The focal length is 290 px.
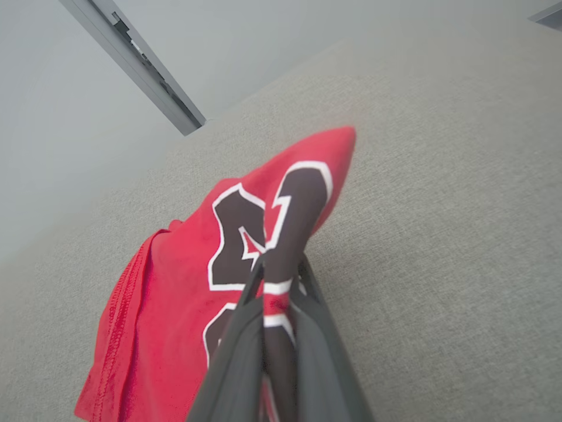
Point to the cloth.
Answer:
[278,275]

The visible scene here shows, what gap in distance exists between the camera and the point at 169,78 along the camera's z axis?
62.6 centimetres

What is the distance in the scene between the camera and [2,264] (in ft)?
1.575

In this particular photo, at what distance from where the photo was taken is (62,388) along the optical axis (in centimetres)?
22.2

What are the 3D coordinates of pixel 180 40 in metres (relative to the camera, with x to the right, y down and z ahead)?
(-0.197, -0.333, 0.585)

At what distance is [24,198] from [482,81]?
972 millimetres

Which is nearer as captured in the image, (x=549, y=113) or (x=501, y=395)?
(x=501, y=395)

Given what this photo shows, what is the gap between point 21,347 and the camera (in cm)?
28.3

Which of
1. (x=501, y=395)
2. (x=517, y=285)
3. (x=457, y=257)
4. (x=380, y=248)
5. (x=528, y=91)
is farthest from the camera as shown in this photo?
(x=528, y=91)

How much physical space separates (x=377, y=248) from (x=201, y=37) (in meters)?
0.584

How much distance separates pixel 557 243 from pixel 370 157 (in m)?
0.125

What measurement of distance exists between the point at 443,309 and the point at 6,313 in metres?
0.483

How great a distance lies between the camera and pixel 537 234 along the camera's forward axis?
0.479 feet

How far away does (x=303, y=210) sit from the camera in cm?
7.3

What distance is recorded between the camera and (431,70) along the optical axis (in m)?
0.259

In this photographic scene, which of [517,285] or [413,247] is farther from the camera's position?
[413,247]

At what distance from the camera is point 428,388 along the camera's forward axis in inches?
5.05

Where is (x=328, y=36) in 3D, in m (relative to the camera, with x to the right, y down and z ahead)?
(0.097, -0.359, 0.622)
